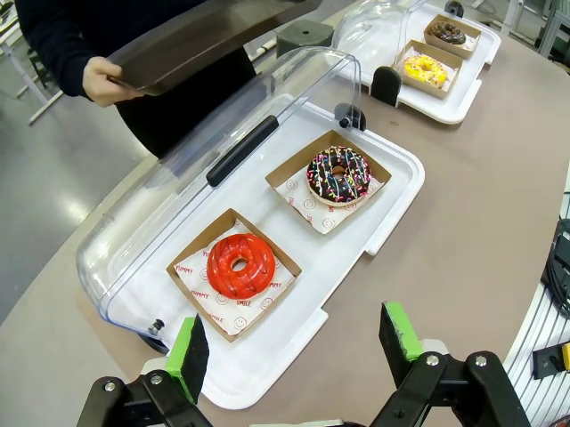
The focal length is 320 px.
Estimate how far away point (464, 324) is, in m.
0.379
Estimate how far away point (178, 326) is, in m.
0.399
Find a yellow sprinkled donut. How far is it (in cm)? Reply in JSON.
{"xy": [420, 67], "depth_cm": 56.5}
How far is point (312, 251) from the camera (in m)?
0.440
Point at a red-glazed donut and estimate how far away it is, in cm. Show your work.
Location: (244, 284)
Opposite edges: (207, 266), (274, 266)
Apparent span = 274 − 207 = 67 px
Actual span ≈ 9.0 cm
Distance = focal length × actual span / apparent span = 320 × 9.0 / 67 = 43.0 cm
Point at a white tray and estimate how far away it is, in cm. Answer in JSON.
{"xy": [246, 365], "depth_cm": 38.0}
